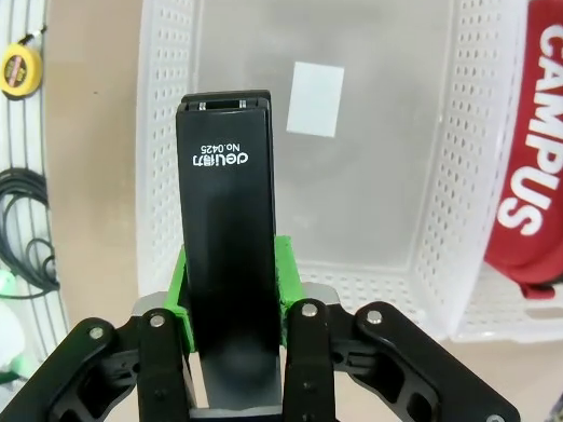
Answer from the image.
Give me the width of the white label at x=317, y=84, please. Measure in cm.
Around 3.5 cm, I'd say.

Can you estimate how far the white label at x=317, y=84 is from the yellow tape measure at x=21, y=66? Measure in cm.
Approximately 35.0 cm.

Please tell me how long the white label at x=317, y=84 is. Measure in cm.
Roughly 5.0 cm at its longest.

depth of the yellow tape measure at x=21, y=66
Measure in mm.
Around 376 mm.

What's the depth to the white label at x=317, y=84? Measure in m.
Looks like 0.268 m.

